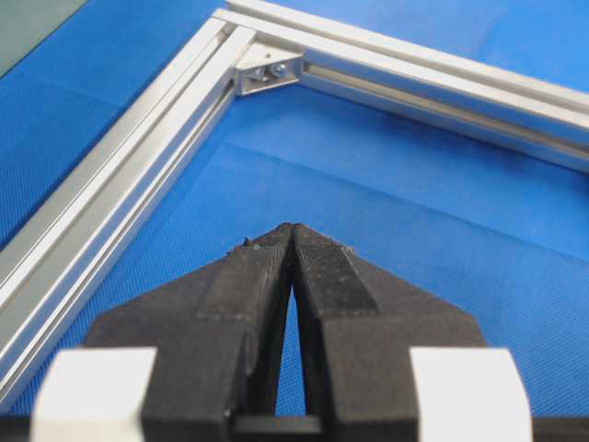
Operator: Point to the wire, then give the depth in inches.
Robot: Wire not visible
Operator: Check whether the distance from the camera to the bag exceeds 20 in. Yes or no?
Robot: Not in view
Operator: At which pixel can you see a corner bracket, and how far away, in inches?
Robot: (266, 73), 12 in
